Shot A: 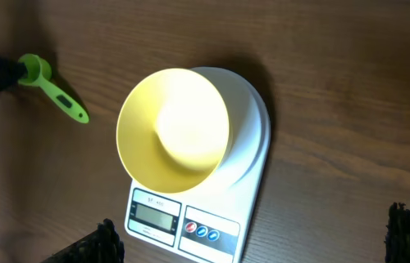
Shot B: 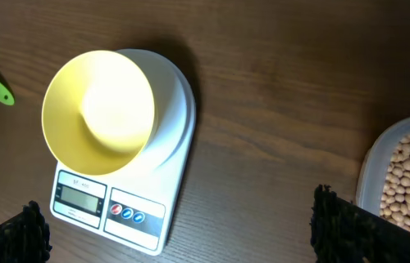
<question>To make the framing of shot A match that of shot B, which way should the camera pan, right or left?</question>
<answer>Right.</answer>
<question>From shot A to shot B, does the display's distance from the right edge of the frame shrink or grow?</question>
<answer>Grow.</answer>
